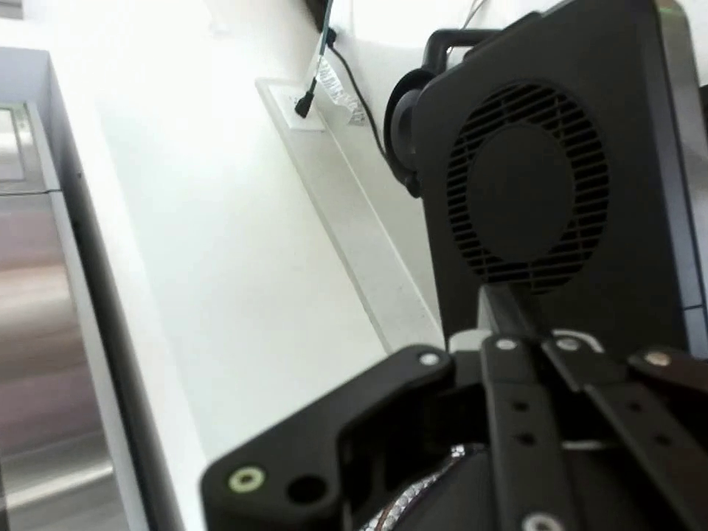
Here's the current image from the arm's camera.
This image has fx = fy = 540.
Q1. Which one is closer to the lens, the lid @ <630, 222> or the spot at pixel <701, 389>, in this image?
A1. the spot at pixel <701, 389>

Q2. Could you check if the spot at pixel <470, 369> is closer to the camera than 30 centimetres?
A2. yes

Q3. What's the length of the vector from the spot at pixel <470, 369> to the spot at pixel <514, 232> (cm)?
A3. 19 centimetres

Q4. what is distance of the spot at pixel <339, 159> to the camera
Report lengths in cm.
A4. 105 centimetres

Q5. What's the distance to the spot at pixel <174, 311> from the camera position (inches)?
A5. 30 inches

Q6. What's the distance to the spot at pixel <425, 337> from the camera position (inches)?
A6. 36 inches

